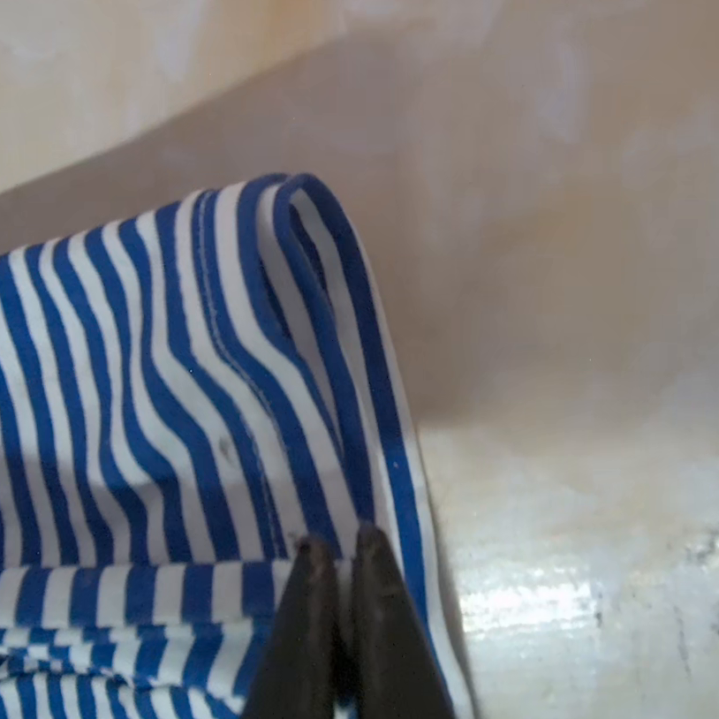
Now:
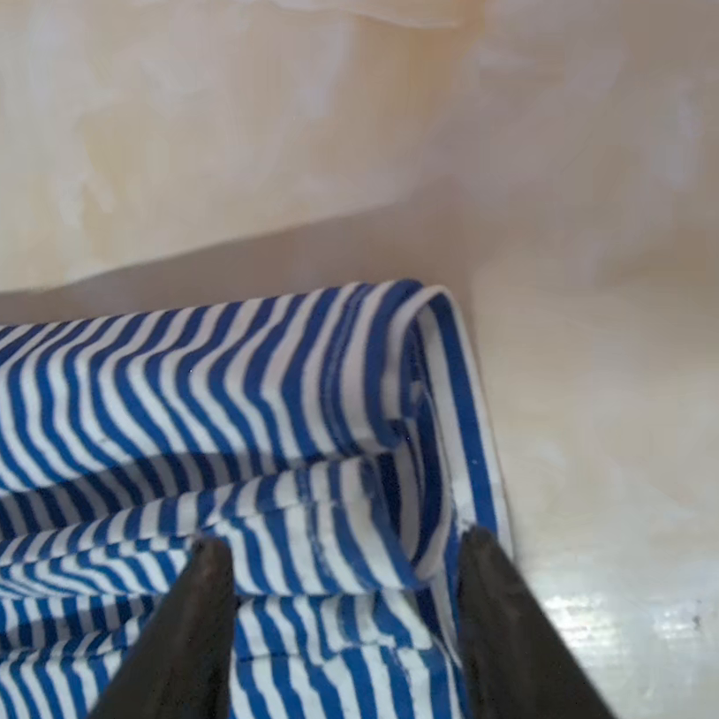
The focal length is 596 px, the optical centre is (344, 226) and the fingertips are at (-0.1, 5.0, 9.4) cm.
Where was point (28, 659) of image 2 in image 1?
out of view
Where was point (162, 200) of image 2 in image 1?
[19, 179]
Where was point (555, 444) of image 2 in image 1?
[444, 431]
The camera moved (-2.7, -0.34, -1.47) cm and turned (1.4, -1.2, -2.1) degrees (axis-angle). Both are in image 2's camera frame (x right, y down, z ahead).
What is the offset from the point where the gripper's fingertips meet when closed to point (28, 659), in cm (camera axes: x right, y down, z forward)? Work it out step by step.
In image 1: out of view, so can't triangulate
Depth: about 16.9 cm
Right of the camera: about -9.0 cm
Down from the camera: about 11.6 cm
Offset = (right, down, depth) - fingertips = (-9.0, 11.6, 16.9) - (-0.1, 5.0, 9.4) = (-8.9, 6.6, 7.5) cm
Would the fingertips close on that exact spot? no
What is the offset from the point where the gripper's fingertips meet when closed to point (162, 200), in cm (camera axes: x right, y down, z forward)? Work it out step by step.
In image 1: (19, 179)
Lens distortion: small
With the camera's turn undone = (19, 179) rotated by (-1.4, 1.2, 2.1) degrees = (37, 183)
Disparity in x = 37 - 162 = -125 px
Pixels from centre = 37 - 344 = -307 px
Depth = (focal length * move right - pixels from centre * move ahead) / disparity = (596 * (-2.7) - (-307) * (-1.47)) / (-125) = (-1609.2 - 451.29) / (-125) = -2060.49 / (-125) = 16.5 cm
Right of the camera = (x - centre x) * depth / focal length = (162 - 344) * 16.5 / 596 = -5.0 cm
Down from the camera = (y - centre y) * depth / focal length = (200 - 226) * 16.5 / 596 = -0.7 cm
Offset = (right, down, depth) - fingertips = (-5.0, -0.7, 16.5) - (-0.1, 5.0, 9.4) = (-4.9, -5.7, 7.1) cm
Would the fingertips close on that exact spot? no
